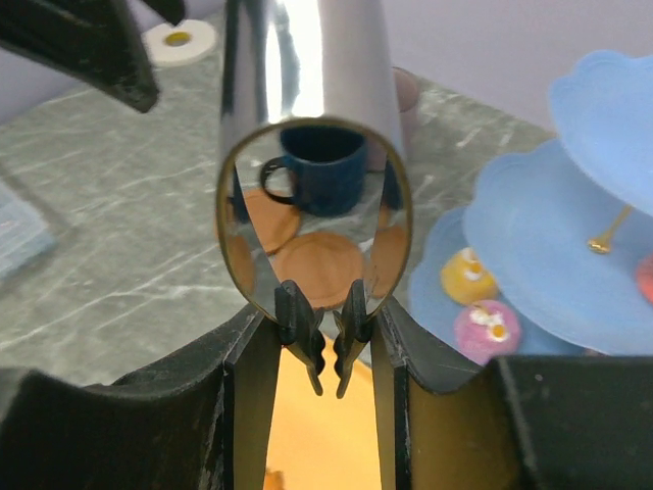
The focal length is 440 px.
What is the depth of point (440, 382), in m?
0.071
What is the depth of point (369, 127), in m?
0.067
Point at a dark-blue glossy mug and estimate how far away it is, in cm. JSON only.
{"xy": [333, 188], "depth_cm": 44.2}
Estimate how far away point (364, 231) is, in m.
0.472
